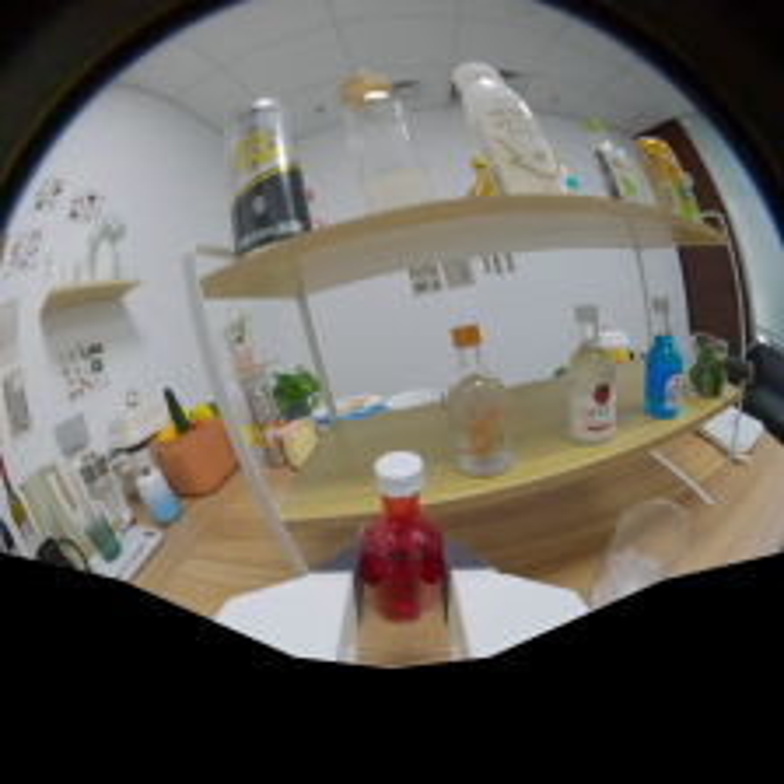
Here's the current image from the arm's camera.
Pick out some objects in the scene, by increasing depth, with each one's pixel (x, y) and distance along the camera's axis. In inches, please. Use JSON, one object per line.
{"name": "black yellow can", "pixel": [264, 173], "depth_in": 5.5}
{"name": "clear bottle grey cap", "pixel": [586, 313], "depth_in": 6.7}
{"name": "white bottle", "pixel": [593, 372], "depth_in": 6.7}
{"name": "clear bottle orange cap", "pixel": [460, 337], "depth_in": 7.0}
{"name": "blue white bottle", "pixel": [152, 484], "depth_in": 17.6}
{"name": "orange basket", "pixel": [201, 460], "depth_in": 22.1}
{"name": "green potted plant", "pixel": [295, 393], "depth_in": 52.8}

